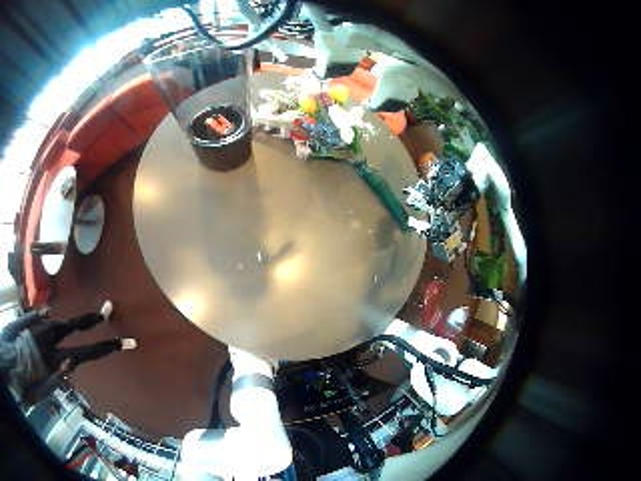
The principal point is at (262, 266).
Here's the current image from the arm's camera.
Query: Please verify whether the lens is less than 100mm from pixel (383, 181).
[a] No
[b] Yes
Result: [a]
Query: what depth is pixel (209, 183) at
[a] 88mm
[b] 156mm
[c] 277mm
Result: [c]
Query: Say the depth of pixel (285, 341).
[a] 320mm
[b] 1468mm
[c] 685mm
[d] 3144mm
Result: [a]
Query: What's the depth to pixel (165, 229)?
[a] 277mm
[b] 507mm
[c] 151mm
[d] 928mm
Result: [a]
